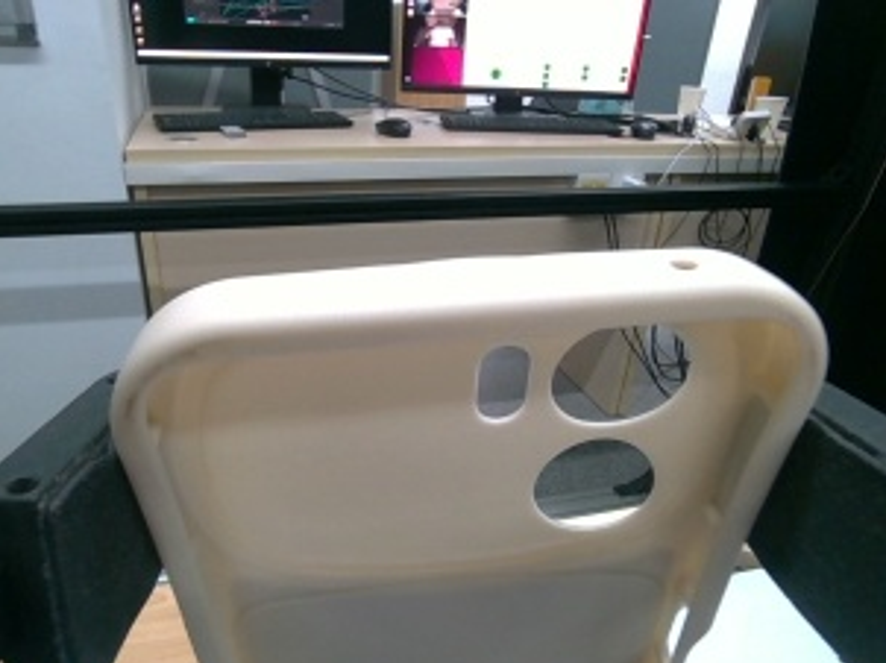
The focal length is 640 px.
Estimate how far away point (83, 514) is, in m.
0.069
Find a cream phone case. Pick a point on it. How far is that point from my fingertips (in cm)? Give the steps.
Where the fingertips would meet: at (440, 393), depth: about 11.4 cm
Cream phone case: at (467, 485), depth: about 8.3 cm
Ahead = object depth - fingertip depth = 8.3 - 11.4 = -3.1 cm
Right of the fingertips: about 0.1 cm
Down from the fingertips: about 1.0 cm
Distance = sqrt(ahead^2 + right^2 + down^2) = sqrt((-3.1)^2 + 0.1^2 + 1.0^2) = 3.3 cm
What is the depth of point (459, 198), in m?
1.040
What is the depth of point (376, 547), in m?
0.086
